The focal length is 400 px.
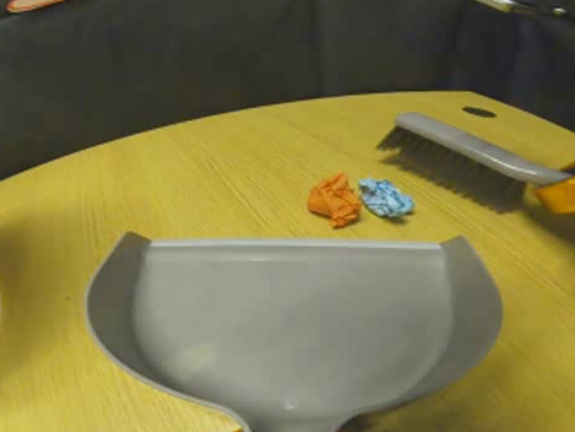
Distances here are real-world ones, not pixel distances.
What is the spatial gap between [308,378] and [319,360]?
0.013m

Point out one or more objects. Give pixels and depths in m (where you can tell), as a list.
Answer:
- orange scrap (334, 199)
- blue scrap (385, 199): 0.322 m
- grey dustpan (293, 329): 0.195 m

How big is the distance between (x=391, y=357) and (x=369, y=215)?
6.64 inches

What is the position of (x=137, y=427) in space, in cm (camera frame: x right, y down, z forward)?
(-8.0, 11.9, 16.1)

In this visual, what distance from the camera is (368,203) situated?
33.1cm

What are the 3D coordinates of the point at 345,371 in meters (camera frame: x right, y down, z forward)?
(0.028, 0.084, 0.172)

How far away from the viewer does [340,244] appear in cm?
23.9

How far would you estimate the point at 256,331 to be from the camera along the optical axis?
0.194 m

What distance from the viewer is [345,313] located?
202 mm

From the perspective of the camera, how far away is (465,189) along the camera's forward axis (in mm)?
364

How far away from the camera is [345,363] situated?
0.176 metres

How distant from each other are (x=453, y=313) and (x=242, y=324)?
11.8 centimetres

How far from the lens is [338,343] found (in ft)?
0.613

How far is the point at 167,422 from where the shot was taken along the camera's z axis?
0.538 ft

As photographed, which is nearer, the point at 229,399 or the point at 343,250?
the point at 229,399

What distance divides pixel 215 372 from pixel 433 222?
229 mm
